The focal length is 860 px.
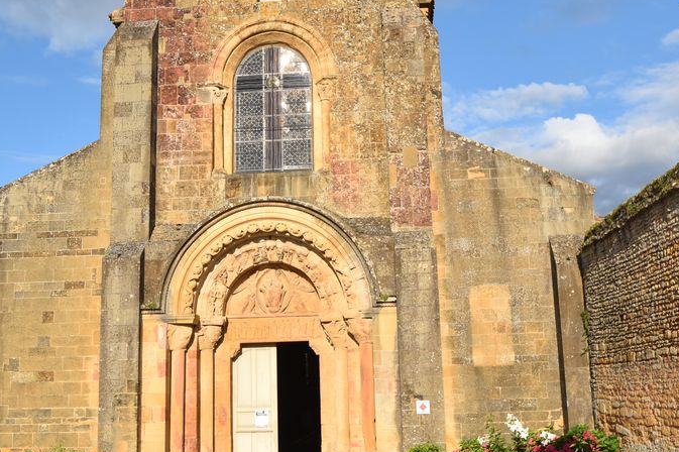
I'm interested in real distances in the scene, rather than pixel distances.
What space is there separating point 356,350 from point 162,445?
11.4 feet

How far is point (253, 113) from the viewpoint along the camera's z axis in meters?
15.8

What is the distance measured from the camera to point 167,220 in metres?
15.1

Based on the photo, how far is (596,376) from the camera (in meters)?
14.2

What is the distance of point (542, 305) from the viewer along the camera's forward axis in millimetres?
14667

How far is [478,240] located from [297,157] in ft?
11.6

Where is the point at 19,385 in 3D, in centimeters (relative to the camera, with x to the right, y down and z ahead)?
(-552, 276, 1481)

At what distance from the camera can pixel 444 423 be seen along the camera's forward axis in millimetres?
13672

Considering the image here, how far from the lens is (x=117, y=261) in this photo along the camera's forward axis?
14.3 metres

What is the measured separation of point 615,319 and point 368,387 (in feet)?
13.2

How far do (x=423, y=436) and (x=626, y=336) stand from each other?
340cm

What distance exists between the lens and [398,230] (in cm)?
1434

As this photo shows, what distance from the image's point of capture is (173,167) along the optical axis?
15318 millimetres

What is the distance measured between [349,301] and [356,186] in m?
2.04

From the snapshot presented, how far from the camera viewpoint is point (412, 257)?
1401cm

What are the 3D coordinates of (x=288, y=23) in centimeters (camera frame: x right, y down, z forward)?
(-94, -372, 1566)

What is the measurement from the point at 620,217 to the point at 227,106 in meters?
7.08

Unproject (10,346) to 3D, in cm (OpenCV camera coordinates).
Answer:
(-575, 210, 1495)
